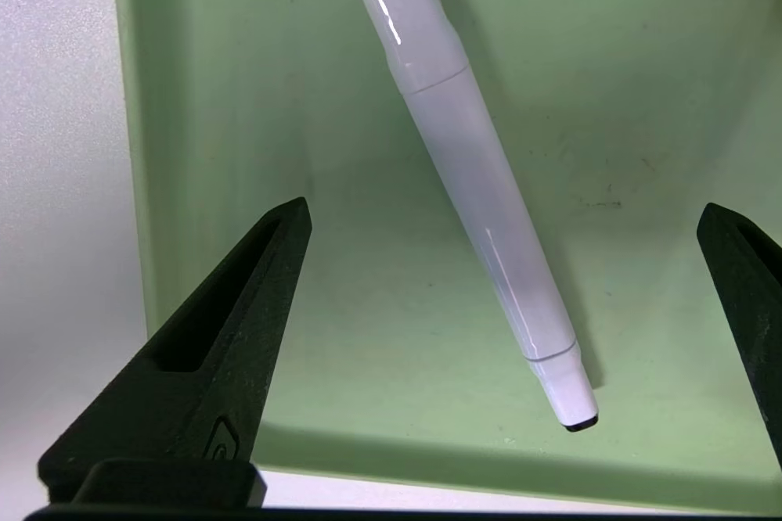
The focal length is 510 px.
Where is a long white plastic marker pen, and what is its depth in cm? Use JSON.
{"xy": [428, 62], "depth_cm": 9.9}
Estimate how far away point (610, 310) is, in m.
0.151
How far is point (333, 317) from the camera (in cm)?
14.5
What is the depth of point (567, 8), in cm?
10.8
